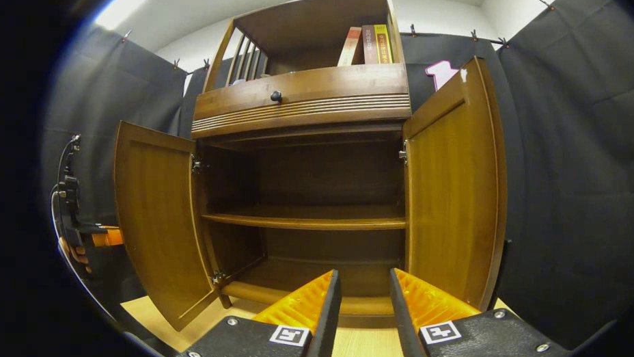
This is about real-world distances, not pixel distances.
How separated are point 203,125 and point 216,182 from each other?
223 millimetres

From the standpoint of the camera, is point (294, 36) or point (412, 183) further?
point (294, 36)

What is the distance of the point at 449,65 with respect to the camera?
2.814ft

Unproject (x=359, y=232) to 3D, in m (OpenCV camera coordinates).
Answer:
(0.174, 0.263, 0.904)

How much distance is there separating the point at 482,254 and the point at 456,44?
1348 mm

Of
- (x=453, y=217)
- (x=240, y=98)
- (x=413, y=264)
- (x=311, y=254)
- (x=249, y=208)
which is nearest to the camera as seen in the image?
(x=453, y=217)

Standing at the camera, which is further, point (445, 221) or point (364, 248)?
point (364, 248)

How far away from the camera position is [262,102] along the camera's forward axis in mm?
490

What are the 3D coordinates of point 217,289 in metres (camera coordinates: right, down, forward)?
(-0.353, 0.417, 0.595)

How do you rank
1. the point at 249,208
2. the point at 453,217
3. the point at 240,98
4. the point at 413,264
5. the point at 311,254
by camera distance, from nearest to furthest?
the point at 453,217 < the point at 413,264 < the point at 240,98 < the point at 249,208 < the point at 311,254

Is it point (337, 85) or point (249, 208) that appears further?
point (249, 208)

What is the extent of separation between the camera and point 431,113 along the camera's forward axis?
255 mm

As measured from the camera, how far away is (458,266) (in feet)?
0.606

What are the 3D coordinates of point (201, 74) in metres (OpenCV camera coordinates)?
(-0.844, -0.780, 1.216)

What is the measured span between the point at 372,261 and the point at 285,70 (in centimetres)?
110.0

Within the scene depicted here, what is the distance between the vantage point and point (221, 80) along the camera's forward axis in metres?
1.176

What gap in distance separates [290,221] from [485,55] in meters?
1.390

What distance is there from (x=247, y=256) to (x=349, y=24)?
3.880 ft

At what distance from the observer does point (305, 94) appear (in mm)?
461

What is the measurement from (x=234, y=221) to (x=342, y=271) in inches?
20.03

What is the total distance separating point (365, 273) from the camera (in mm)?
793

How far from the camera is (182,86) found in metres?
1.222

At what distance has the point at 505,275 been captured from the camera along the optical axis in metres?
0.721
